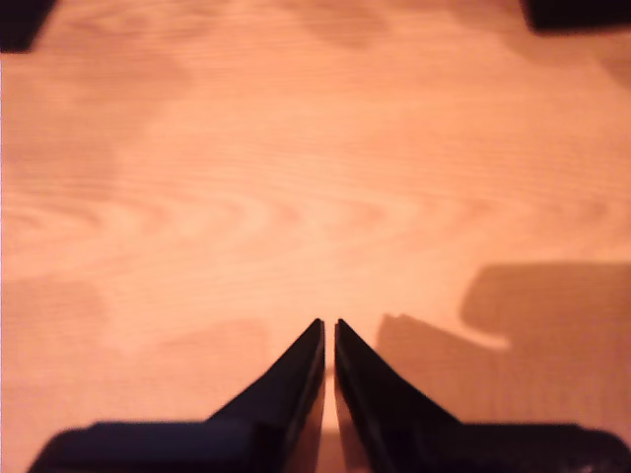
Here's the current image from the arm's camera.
Operator: Find the distance between pixel (30,382) and the camera. Give it in inches.
Robot: 7.8
Operator: Tell me the distance from the viewpoint to pixel (375,285). Give it in inches.
Robot: 7.7
Operator: Of pixel (596,344) and pixel (466,98), which one is farther from the camera?
Robot: pixel (466,98)
Operator: What's the z-distance of pixel (405,341) from the camera? Give it in inches.
Robot: 7.2
Operator: Guess how far pixel (586,151) is from the lens. Give it in inches.
Robot: 8.3
Operator: Distance, pixel (117,330) to pixel (596,344)? Give it in inches.
Robot: 7.9
Operator: What is the distance between the camera and pixel (117,330)? Give it in inches.
Robot: 8.0
